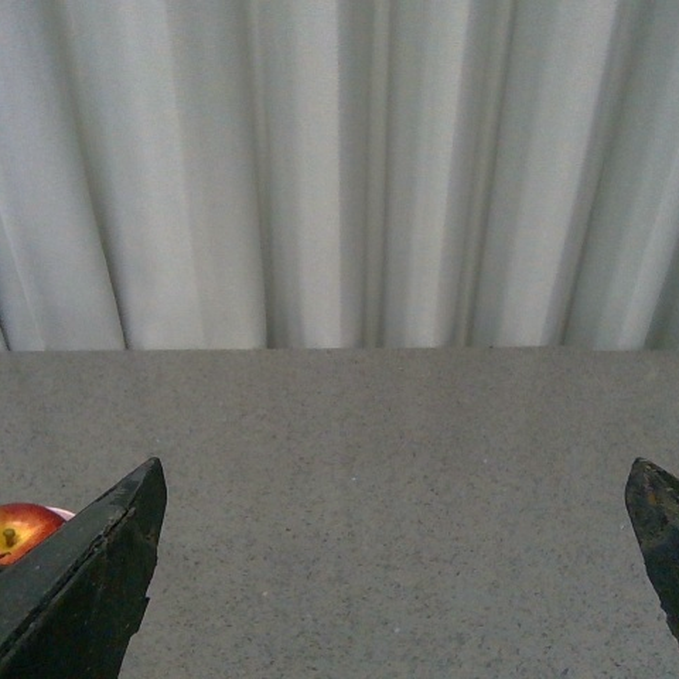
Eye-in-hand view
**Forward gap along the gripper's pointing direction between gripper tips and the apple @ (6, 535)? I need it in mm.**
Approx. 162 millimetres.

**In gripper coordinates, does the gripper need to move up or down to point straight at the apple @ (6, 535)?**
You'd move down.

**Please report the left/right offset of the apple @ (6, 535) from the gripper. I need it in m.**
0.213 metres left, approximately.

